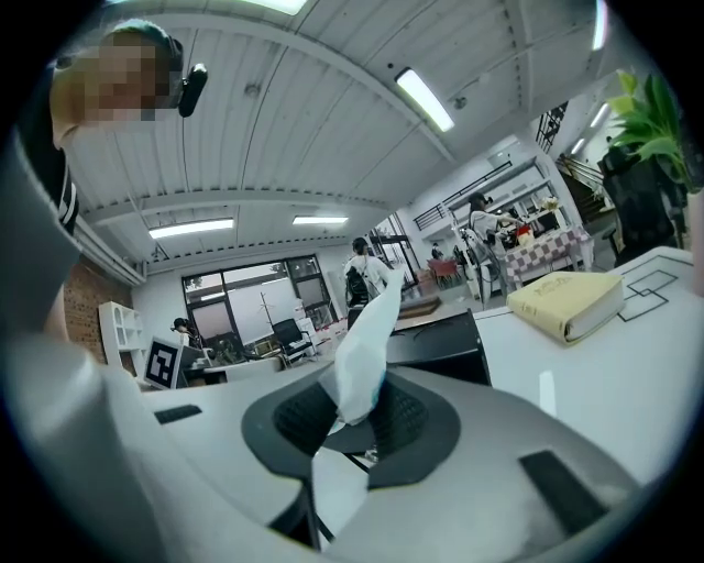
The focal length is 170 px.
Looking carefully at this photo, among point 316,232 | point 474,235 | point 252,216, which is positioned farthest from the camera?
point 316,232

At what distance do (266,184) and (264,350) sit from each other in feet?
10.630

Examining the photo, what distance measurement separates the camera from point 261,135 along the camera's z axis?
1.368m

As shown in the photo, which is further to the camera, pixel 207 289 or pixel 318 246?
pixel 318 246

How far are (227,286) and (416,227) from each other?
21.482 ft

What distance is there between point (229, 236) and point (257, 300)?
165.6 centimetres

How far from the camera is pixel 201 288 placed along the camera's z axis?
308.1 cm

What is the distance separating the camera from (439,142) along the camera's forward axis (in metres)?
2.061

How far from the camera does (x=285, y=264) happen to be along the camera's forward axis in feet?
14.477

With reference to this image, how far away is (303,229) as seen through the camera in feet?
12.811

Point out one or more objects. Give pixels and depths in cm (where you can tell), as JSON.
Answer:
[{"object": "tissue", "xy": [361, 359]}, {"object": "black box", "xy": [439, 342], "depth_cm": 22.8}]

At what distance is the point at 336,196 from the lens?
308.6cm

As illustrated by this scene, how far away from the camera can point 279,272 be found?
14.115 ft

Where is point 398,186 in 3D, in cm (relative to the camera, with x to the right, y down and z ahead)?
(108.4, -210.1, 346.5)

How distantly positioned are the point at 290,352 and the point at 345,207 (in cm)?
303.5

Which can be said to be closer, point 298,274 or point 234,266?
point 234,266

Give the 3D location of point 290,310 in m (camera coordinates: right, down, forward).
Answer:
(-1.575, 0.860, 4.125)

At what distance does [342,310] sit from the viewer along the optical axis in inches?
182.23
